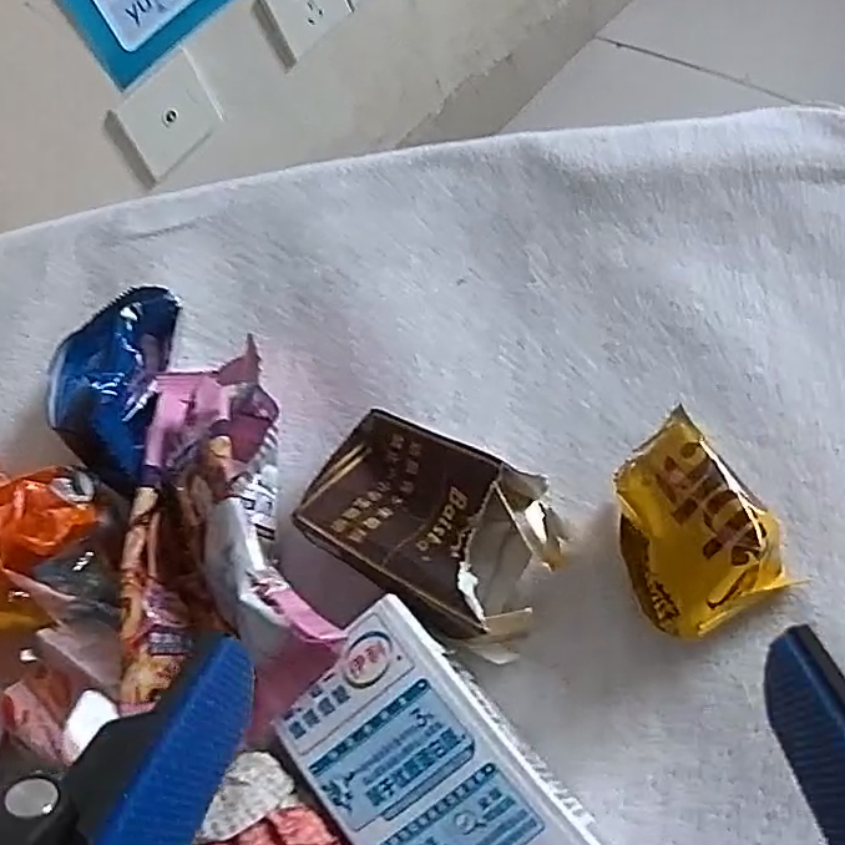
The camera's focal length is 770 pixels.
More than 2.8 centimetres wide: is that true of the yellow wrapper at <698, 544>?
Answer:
yes
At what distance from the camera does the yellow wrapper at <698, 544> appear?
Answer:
20.8 centimetres
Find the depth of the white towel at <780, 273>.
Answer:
27.4 centimetres
